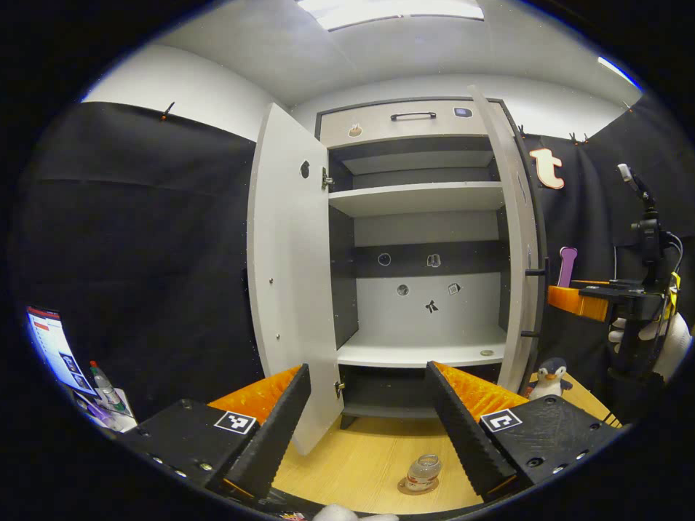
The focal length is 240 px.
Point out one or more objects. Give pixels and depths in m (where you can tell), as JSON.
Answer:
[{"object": "coaster", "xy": [412, 488]}, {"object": "pale wood-grain bench", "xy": [369, 463]}, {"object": "cabinet", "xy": [412, 239], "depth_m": 0.713}, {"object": "toy penguin", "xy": [548, 377], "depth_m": 0.390}]

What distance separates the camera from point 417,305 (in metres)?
0.714

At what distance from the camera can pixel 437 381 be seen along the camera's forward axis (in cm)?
11.3

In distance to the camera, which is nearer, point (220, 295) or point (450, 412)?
point (450, 412)

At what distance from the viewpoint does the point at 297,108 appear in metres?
1.577

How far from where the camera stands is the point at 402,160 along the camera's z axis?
60.5 centimetres

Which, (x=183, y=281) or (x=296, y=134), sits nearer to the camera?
(x=296, y=134)

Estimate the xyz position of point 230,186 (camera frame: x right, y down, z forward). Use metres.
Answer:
(-0.525, -0.367, 0.902)

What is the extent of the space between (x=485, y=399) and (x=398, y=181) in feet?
2.406

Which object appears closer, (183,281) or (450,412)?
(450,412)

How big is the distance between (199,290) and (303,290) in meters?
0.617

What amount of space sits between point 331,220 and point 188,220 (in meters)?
0.599

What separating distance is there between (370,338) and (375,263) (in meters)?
0.268

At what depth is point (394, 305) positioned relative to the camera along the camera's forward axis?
73.6cm

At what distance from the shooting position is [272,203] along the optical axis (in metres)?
0.334

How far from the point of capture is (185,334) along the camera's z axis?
690 millimetres

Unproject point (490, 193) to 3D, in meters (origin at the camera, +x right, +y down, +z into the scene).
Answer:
(0.329, -0.183, 0.456)

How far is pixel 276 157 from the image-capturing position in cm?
33.6
